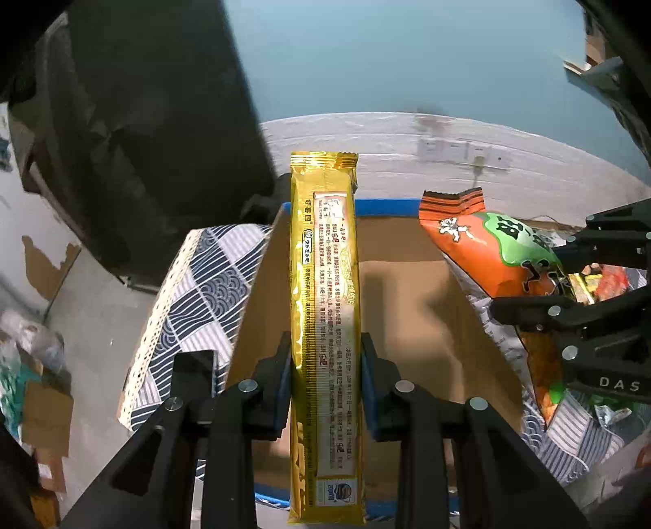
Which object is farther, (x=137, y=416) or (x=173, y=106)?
(x=173, y=106)

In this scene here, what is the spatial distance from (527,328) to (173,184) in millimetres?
588

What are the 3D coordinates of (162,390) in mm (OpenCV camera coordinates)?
(-240, 173, 283)

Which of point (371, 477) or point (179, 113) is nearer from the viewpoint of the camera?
point (371, 477)

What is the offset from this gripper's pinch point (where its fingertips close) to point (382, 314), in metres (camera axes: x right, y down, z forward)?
(0.075, 0.018, 0.183)

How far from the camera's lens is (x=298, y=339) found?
0.336 feet

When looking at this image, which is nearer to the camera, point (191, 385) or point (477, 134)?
point (191, 385)

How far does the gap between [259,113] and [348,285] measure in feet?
2.662

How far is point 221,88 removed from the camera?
487 mm

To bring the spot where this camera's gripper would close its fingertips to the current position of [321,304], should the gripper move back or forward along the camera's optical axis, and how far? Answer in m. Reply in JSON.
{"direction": "back", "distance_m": 0.024}

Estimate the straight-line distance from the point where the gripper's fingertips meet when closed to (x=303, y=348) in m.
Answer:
0.031

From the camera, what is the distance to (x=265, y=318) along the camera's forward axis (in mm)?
251

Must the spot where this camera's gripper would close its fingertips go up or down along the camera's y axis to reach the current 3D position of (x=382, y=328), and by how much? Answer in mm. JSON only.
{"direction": "down", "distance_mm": 34}

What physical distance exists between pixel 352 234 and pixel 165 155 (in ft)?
1.598

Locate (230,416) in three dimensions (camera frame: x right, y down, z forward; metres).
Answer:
(-0.028, 0.043, 0.063)

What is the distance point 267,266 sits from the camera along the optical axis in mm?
261

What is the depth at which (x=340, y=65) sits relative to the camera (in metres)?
0.521

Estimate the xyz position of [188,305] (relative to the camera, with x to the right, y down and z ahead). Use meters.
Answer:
(-0.222, 0.052, 0.366)

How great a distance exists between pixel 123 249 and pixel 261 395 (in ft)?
2.074

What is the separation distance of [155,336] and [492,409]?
434 mm

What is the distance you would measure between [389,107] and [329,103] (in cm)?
18.0

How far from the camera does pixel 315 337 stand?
0.102 meters

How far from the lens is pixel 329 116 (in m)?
0.667

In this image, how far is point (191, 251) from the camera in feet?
1.417

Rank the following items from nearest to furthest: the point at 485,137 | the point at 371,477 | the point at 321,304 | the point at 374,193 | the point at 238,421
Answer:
the point at 238,421, the point at 321,304, the point at 371,477, the point at 485,137, the point at 374,193

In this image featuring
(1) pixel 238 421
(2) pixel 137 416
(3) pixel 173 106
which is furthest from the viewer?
(3) pixel 173 106

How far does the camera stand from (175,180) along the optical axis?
0.439 meters
